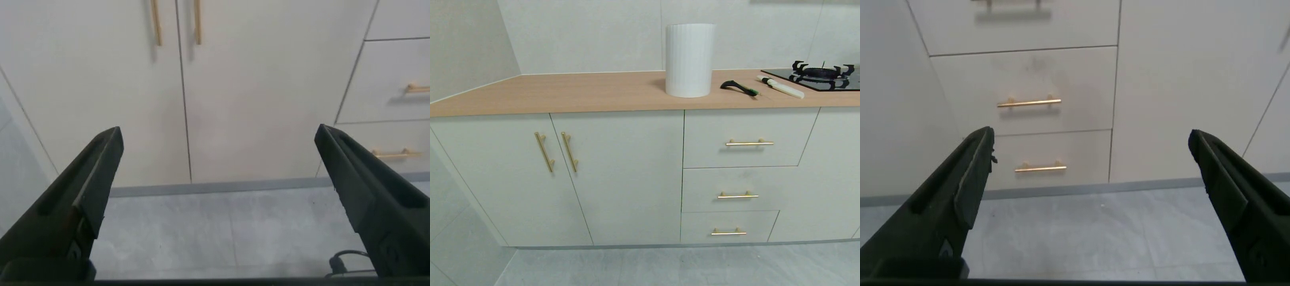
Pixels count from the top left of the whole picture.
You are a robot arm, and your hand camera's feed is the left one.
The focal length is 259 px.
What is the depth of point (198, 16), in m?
0.49
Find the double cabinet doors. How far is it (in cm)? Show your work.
Location: (267, 80)
Edges: (14, 92), (344, 92)
Apparent size = 344 − 14 = 330 px
Actual size ≈ 78.3 cm
Depth = focal length × actual size / apparent size = 259 × 78.3 / 330 = 61.5 cm
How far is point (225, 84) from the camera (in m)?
0.60
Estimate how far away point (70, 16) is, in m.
0.49
